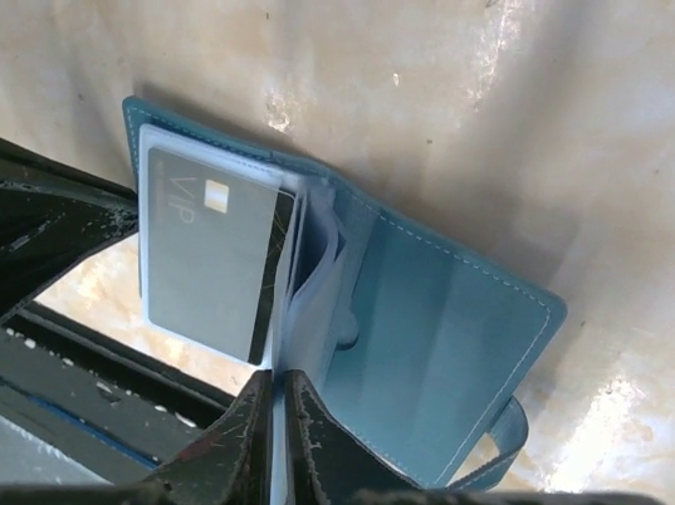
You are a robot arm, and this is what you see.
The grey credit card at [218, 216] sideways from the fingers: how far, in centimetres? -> Maybe 2.3 cm left.
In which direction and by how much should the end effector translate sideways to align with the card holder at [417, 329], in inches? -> About 1.8 in right.
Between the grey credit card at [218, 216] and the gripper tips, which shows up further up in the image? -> The grey credit card at [218, 216] is further up in the image.
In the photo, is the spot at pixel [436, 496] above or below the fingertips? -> The spot at pixel [436, 496] appears below the fingertips in the photo.
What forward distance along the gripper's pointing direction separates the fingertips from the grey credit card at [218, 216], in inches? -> Close to 2.6 in.
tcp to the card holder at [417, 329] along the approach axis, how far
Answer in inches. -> 1.2 in.
